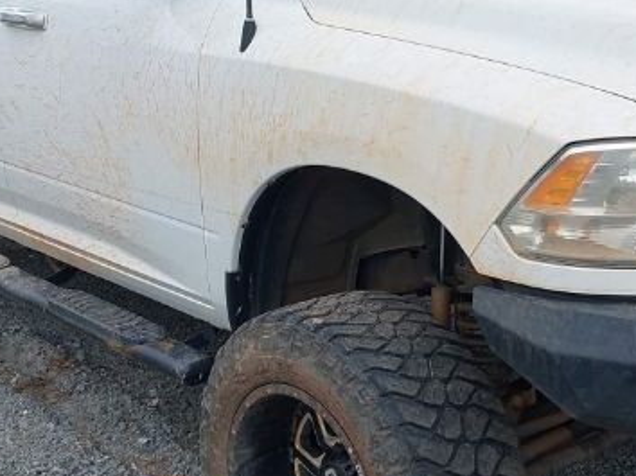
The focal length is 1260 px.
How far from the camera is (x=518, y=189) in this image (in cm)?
241

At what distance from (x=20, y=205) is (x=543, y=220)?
2.27 metres

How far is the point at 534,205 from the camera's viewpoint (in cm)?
240

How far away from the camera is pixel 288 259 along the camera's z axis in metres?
3.27

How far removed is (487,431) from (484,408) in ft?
0.17

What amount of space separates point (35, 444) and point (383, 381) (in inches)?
75.8

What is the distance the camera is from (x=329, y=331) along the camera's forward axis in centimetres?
279

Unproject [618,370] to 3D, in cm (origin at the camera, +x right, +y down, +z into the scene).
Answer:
(56, 25, 230)

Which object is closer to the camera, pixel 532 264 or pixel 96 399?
pixel 532 264

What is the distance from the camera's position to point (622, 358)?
2.29 meters

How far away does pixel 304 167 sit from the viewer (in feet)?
9.90

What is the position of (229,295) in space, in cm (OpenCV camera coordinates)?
(-23, 15, 331)

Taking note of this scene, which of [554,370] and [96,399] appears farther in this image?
[96,399]

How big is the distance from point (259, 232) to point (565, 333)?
108cm

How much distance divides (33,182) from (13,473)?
36.1 inches

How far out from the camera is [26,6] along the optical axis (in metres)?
3.84

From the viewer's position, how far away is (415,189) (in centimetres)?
263

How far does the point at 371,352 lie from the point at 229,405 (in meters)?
0.52

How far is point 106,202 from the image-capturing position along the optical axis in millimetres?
3694

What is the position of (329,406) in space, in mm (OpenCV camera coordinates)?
(26, 368, 2747)
